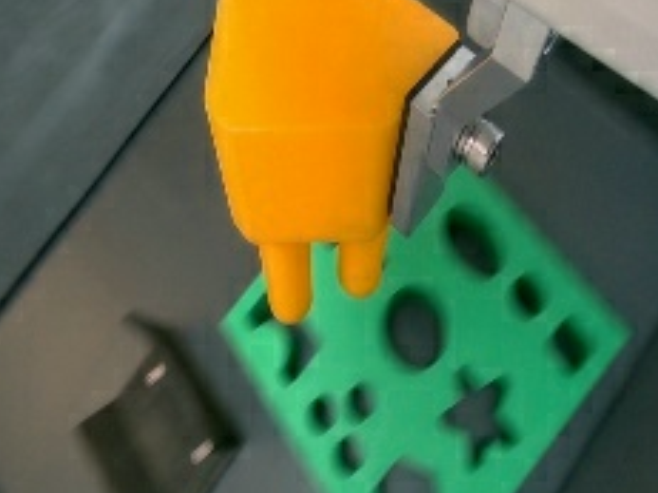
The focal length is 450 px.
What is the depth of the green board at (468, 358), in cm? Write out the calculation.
Actual size ≈ 24.6 cm
Opposite edges: (301, 457), (588, 288)
Size in pixels = √((588 − 301)² + (457 − 288)²) = 333 px
Depth = focal length × actual size / size in pixels = 450 × 24.6 / 333 = 33.2 cm
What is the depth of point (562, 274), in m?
0.35
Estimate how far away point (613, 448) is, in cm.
34.6
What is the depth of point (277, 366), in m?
0.38
